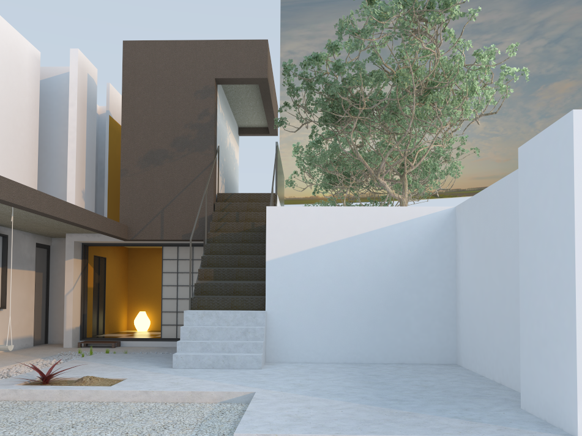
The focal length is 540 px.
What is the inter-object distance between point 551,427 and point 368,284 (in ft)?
13.1

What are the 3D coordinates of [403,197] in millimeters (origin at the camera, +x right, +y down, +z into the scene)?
(2052, -371, 9940)

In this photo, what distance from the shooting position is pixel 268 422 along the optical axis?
12.7ft

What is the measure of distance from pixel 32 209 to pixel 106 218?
242 centimetres

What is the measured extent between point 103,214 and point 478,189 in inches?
533

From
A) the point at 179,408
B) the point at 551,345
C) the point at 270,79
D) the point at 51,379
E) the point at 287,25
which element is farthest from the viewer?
the point at 287,25

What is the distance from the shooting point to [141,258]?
1348 centimetres

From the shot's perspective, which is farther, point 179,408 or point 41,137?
point 41,137

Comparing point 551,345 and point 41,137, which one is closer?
point 551,345

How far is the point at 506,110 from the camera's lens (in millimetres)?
20343

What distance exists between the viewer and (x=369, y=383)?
5749mm

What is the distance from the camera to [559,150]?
401cm

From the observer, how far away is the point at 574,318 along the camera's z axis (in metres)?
3.64

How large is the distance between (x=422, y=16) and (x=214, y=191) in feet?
15.1

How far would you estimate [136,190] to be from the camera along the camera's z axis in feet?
33.4

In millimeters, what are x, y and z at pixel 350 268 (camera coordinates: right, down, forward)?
(852, 720, 7717)

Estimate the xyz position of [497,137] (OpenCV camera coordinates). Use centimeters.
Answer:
(761, -293, 2037)

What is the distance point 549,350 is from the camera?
3982mm

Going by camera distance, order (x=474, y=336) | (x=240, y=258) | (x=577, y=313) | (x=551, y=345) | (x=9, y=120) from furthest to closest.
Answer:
(x=9, y=120) → (x=240, y=258) → (x=474, y=336) → (x=551, y=345) → (x=577, y=313)

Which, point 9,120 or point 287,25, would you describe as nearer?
point 9,120

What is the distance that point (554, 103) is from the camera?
64.0ft

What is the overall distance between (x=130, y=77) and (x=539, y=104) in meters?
15.1

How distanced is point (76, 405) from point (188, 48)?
7.42m
